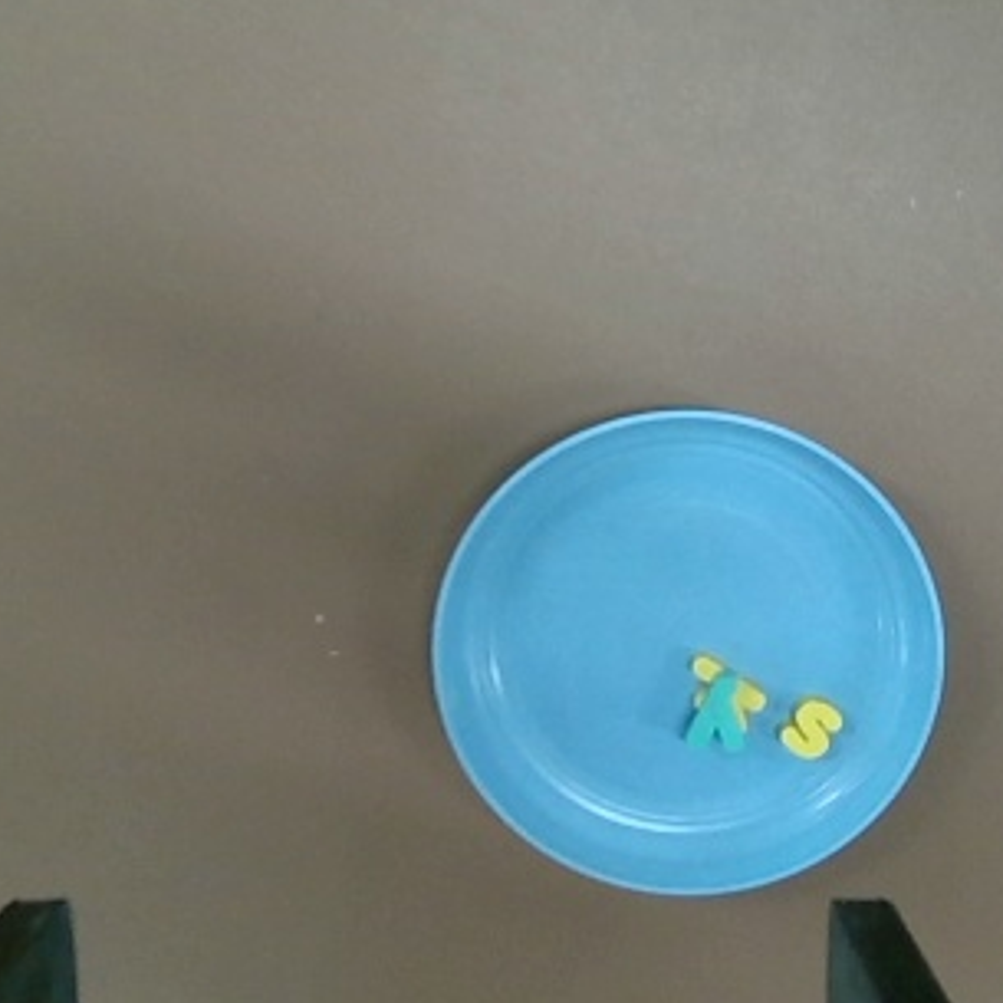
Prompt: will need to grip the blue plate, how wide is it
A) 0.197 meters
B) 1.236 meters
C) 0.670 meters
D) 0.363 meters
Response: A

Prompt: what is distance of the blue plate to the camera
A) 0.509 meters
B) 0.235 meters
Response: A

